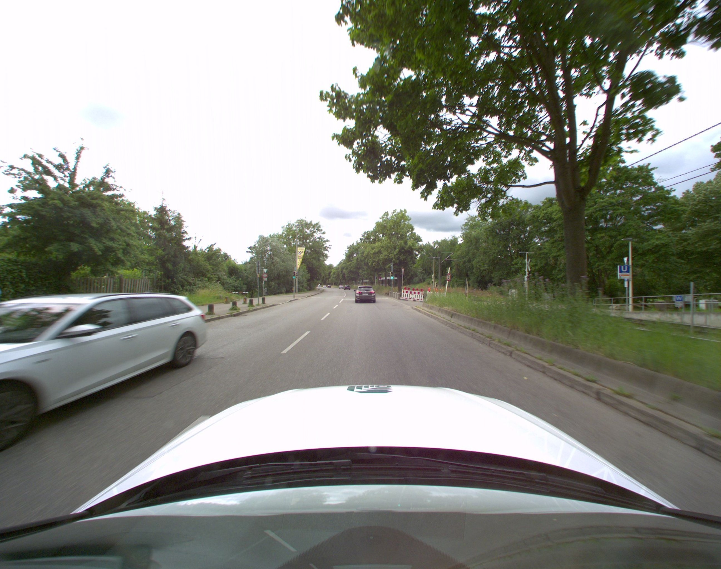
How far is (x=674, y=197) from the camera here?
26.5 m

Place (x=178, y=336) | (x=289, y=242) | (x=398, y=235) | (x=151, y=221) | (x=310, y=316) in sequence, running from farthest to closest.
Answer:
(x=289, y=242) > (x=398, y=235) > (x=151, y=221) > (x=310, y=316) > (x=178, y=336)

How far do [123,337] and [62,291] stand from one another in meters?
16.5

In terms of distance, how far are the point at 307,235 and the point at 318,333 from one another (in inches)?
2159

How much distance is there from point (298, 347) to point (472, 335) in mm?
4789

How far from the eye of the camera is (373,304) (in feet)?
69.1

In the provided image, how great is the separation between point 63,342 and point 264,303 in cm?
1782

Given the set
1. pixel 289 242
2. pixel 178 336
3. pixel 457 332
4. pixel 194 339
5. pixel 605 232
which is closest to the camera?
pixel 178 336

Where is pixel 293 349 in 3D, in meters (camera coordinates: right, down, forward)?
(-1.76, 1.60, 6.55)

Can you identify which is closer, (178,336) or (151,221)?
(178,336)

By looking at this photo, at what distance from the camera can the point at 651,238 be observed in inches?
954

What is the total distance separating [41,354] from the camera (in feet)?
9.87

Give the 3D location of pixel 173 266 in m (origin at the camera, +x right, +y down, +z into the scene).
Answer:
(-17.40, -1.45, 24.45)

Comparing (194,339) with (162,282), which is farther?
(162,282)

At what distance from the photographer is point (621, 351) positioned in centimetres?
395

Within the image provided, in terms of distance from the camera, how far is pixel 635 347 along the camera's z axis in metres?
3.86

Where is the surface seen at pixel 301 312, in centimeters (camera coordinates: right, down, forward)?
(-360, 165, 1511)

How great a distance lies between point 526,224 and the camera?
119 ft

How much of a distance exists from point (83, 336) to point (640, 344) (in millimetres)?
7562

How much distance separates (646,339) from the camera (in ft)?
12.4

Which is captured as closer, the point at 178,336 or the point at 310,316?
the point at 178,336

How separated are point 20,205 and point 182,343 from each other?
639 inches

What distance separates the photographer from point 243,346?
6878 mm
